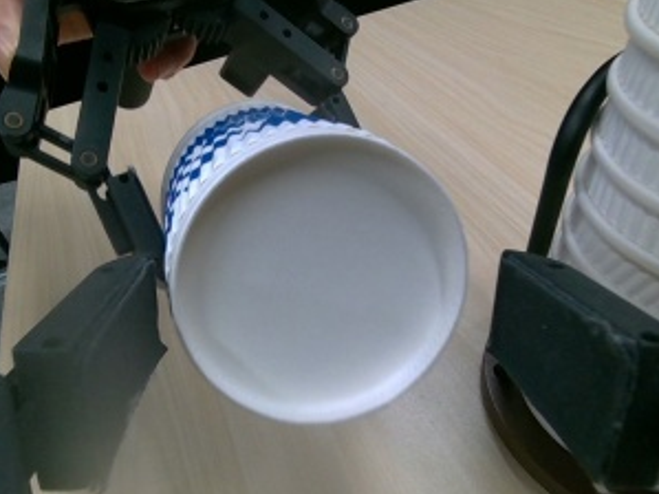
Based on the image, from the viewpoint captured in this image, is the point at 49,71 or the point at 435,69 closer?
the point at 49,71

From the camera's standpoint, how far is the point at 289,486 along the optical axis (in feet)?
0.613

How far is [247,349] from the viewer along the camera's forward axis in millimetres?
93

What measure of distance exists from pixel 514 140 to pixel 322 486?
26.4 cm

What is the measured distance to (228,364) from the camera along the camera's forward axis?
9.1 centimetres

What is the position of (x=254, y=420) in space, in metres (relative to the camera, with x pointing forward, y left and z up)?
(0.208, 0.033, -0.076)

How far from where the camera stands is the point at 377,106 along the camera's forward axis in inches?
15.57

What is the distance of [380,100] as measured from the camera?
0.403m

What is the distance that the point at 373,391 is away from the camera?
3.96 inches

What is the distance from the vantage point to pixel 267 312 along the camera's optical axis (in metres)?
0.093

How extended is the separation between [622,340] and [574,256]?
0.272 ft

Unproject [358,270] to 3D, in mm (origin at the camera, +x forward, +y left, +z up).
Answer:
(96, -5, -5)

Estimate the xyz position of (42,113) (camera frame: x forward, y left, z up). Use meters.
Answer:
(0.133, 0.085, 0.039)

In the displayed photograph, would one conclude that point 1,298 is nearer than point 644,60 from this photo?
No

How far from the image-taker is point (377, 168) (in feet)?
0.295

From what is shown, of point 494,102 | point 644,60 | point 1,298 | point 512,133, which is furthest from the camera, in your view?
point 1,298

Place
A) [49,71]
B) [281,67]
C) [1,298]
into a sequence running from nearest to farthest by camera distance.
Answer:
[49,71], [281,67], [1,298]

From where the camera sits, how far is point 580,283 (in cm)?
8.5

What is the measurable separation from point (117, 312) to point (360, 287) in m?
0.047

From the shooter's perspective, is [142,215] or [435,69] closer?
[142,215]

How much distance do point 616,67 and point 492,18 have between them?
1.388ft

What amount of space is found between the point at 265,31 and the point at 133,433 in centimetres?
17.5

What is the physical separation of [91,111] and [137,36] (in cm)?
3.2
